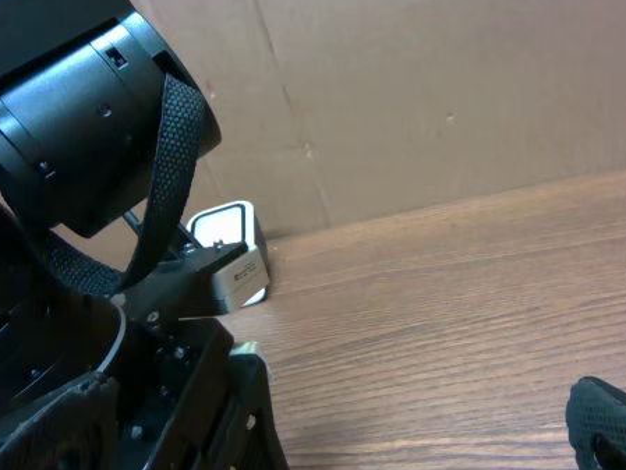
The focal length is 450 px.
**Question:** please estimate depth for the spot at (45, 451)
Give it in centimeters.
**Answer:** 7.8 cm.

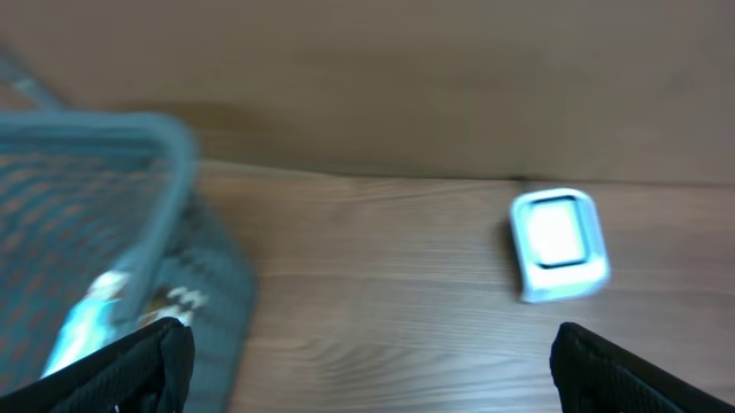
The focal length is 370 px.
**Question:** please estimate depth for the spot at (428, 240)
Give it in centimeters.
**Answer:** 53.8 cm.

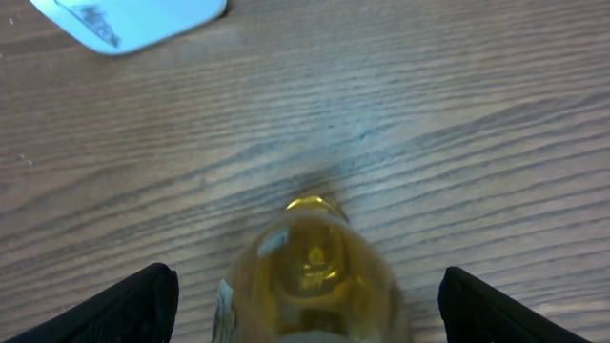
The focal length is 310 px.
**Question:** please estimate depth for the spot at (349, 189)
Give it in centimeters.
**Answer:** 18.7 cm.

